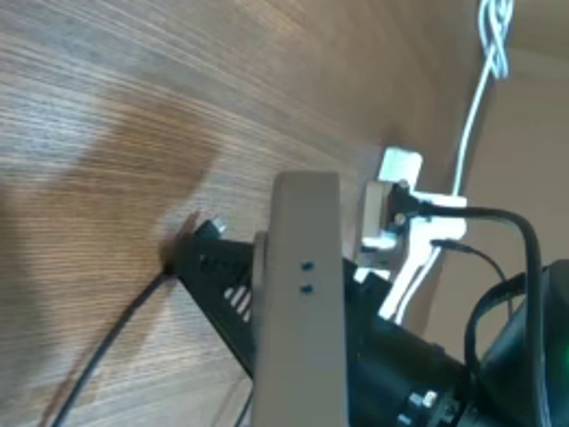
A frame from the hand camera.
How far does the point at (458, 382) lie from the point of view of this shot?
12.8 inches
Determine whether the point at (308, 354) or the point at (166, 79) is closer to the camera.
The point at (308, 354)
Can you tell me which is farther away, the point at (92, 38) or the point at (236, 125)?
The point at (236, 125)
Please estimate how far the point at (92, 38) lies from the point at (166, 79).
2.1 inches
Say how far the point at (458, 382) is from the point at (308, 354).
10.4 inches
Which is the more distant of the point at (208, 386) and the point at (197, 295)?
The point at (208, 386)
